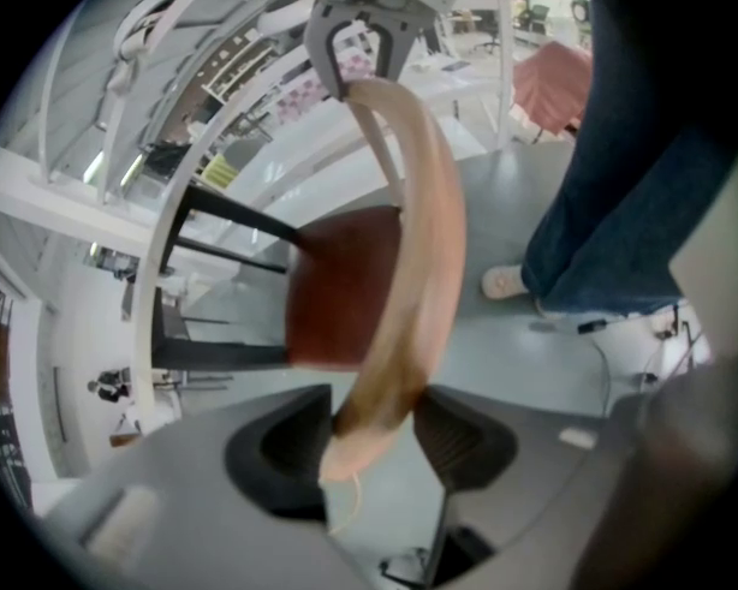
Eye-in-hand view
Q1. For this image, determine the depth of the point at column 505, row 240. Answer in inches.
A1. I'd say 26.2 in.

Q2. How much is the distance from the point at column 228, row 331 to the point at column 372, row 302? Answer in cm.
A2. roughly 151.5 cm

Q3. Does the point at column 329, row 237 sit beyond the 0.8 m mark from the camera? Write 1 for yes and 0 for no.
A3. 0

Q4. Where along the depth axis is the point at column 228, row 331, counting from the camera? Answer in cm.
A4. I'd say 127.6 cm.

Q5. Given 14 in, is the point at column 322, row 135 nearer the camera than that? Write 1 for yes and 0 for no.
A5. 0

